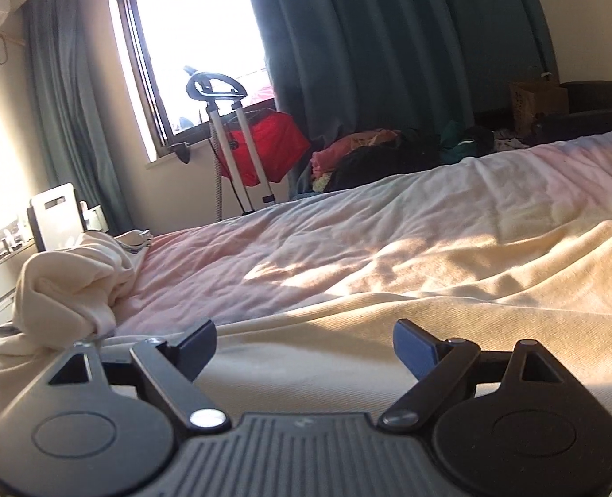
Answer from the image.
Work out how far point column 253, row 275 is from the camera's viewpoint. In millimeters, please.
approx. 422 millimeters
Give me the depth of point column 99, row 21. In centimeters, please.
approx. 136.7 centimeters
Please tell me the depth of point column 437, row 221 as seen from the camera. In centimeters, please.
approx. 39.9 centimeters
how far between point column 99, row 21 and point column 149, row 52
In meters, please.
approx. 0.445 meters
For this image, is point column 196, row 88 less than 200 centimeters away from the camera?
yes
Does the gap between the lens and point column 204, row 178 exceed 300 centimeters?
no
